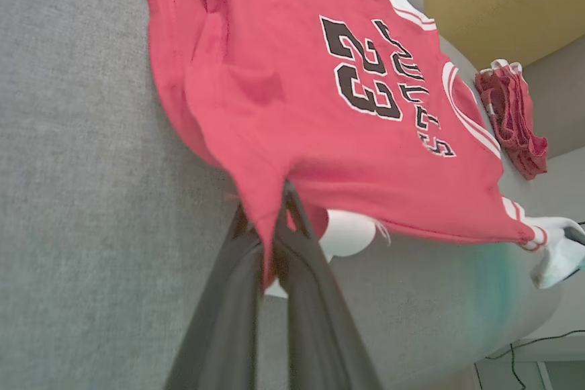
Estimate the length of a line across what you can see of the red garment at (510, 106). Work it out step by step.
True size ≈ 18.8 cm
Endpoints: (493, 62), (538, 174)
Size in pixels = √((538 - 493)² + (174 - 62)²) = 121 px
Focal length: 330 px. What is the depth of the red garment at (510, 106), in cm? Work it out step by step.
Distance = focal length · true size / size in pixels = 330 · 18.8 / 121 = 51.3 cm
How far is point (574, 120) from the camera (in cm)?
76.5
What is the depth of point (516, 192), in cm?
46.7
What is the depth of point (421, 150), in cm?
28.9
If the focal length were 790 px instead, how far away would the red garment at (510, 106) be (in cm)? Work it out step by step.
Distance = focal length · true size / size in pixels = 790 · 18.8 / 121 = 122.7 cm
